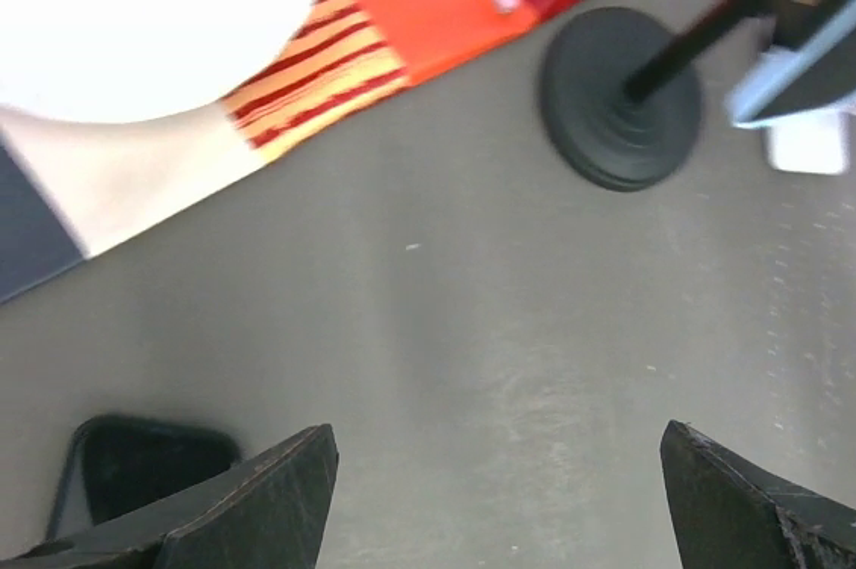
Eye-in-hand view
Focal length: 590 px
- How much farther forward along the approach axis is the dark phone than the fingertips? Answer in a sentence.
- I'd say 6.0 cm.
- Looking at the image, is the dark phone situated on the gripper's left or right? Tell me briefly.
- Easy: left.
